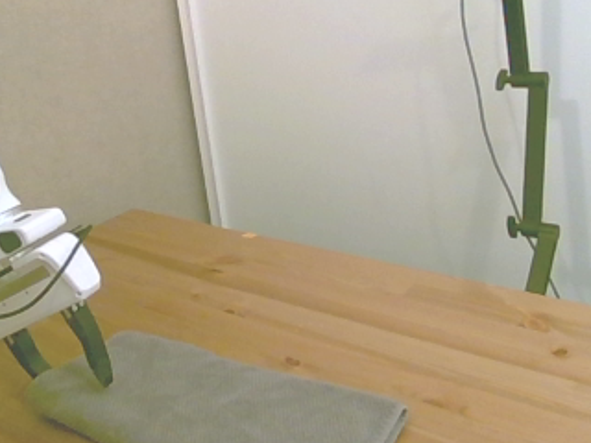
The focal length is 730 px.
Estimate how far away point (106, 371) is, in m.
0.811
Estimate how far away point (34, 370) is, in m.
0.851
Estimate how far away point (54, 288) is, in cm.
78.6
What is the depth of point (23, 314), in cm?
82.2
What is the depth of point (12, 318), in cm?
83.2
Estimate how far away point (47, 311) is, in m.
0.802
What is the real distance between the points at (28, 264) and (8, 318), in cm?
8.9
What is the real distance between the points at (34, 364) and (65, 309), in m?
0.104
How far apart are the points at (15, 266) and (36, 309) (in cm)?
5.5
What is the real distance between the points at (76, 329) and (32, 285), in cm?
6.9
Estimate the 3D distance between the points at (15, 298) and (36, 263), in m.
0.064
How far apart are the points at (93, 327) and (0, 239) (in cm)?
14.2
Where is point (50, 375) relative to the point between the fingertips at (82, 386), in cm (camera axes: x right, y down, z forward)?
-4.2, -0.5, 2.2
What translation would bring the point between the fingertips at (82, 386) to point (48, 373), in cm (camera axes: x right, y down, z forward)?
-4.4, -0.8, 2.1
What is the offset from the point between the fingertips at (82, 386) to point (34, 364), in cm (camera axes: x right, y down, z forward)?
-5.8, -2.2, 1.2
